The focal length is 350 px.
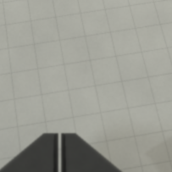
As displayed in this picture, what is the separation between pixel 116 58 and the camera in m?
0.169

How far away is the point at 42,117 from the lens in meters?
0.160

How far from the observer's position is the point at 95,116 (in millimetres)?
161

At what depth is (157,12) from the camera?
176 mm

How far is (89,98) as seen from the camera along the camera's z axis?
0.535ft
